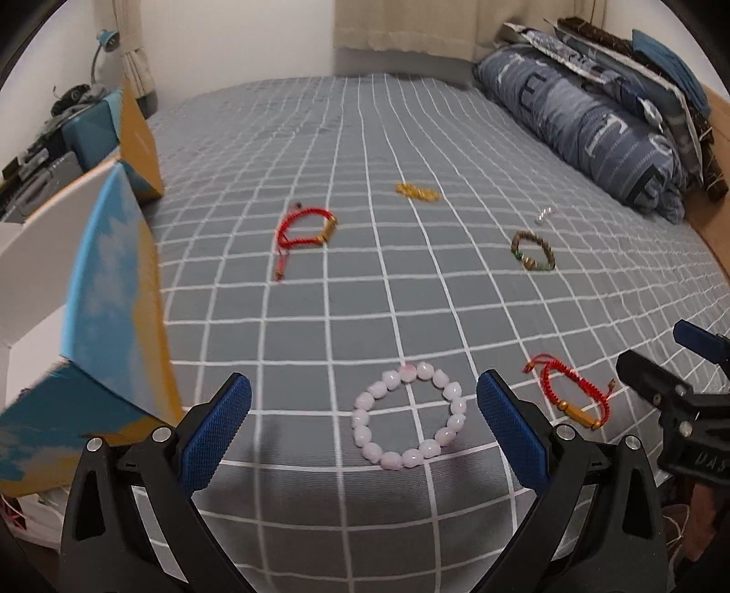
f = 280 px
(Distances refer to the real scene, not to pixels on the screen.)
Input: How far from the spot at (x=571, y=387) is the spot at (x=428, y=325)?
Output: about 132 mm
Input: Depth to the spot at (x=332, y=220), please.
Output: about 279 mm
Input: Depth of the spot at (x=428, y=325) minus depth of the spot at (x=324, y=481)?
Output: about 76 mm
